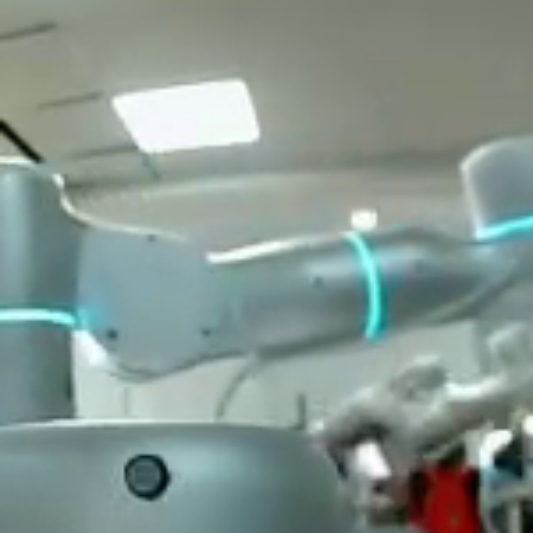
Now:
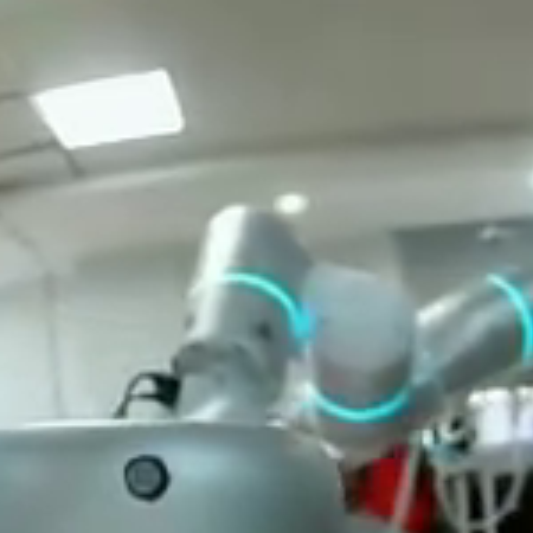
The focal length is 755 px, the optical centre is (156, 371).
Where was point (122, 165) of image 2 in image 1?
[200, 171]
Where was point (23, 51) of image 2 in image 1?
[102, 53]
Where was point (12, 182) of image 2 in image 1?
[90, 182]
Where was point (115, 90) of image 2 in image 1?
[193, 97]
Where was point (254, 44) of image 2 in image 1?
[328, 57]
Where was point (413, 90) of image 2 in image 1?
[486, 111]
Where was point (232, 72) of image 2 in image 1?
[307, 85]
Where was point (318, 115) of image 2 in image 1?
[391, 131]
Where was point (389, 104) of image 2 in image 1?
[461, 124]
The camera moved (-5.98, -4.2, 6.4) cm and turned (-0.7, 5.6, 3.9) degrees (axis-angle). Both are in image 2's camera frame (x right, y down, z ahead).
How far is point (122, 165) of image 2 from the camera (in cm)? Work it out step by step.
Same point in image 1: (200, 171)
Lens distortion: too large to triangulate
Depth ≈ 402.7 cm
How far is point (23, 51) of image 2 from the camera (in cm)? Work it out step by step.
Same point in image 1: (102, 53)
Lens distortion: too large to triangulate
Depth ≈ 275.7 cm
